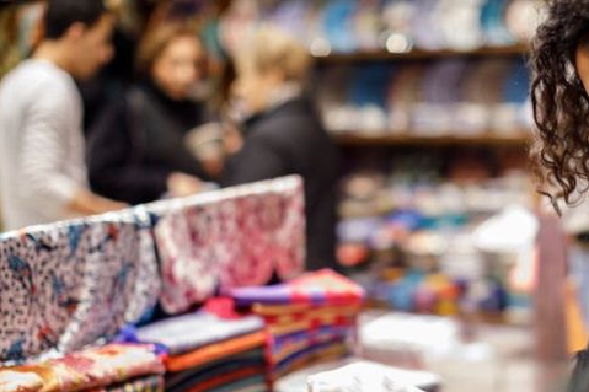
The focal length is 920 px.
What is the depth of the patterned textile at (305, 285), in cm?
241.4
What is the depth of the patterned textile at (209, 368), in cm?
209.8
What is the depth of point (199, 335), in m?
2.102
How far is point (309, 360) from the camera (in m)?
2.419
